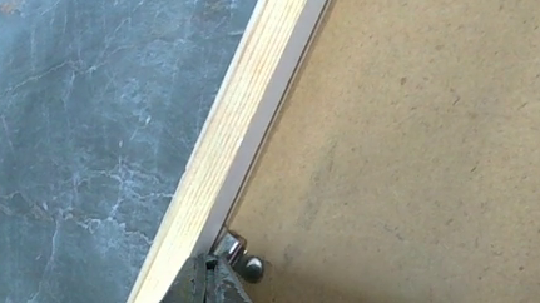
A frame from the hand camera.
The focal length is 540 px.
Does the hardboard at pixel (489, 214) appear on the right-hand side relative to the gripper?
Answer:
Yes
